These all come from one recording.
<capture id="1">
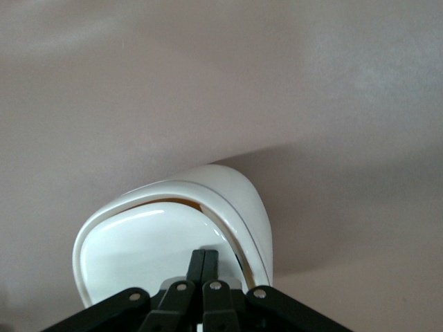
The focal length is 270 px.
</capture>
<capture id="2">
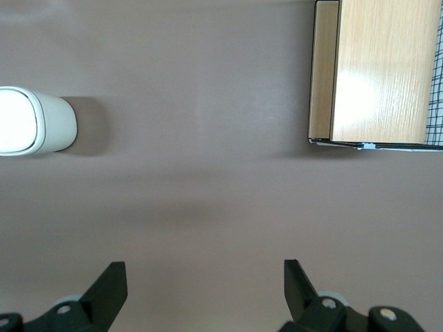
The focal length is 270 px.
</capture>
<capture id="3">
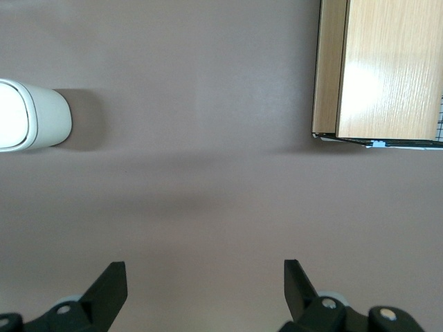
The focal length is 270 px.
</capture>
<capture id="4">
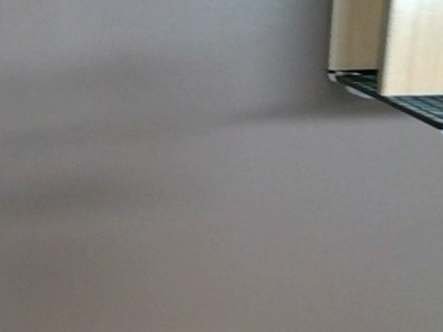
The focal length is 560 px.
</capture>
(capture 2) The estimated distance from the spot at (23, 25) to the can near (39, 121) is 279 mm.
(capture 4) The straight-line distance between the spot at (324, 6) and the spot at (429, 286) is 320 mm.
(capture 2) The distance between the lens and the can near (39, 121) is 493 mm.
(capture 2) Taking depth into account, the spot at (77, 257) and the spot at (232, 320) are 422 mm apart.
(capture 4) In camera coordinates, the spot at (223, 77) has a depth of 555 mm.
